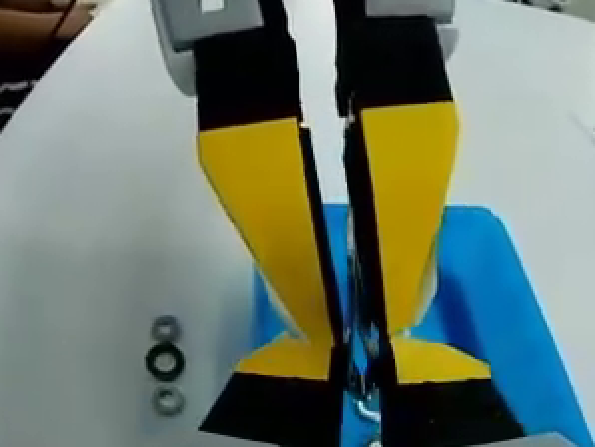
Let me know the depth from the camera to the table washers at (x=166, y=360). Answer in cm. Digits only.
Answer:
19.6
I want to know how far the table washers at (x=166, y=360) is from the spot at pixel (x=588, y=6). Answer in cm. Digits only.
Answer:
420.3
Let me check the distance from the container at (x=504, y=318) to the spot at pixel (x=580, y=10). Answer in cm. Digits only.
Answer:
405.8
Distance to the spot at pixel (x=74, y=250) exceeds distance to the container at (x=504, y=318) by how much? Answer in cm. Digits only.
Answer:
4.7
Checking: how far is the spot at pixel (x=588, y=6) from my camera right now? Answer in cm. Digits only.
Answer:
278.0
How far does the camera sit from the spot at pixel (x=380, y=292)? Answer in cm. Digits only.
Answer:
8.3
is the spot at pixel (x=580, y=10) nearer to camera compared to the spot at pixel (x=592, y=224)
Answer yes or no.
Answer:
no
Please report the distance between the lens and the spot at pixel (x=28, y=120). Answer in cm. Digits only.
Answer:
31.3
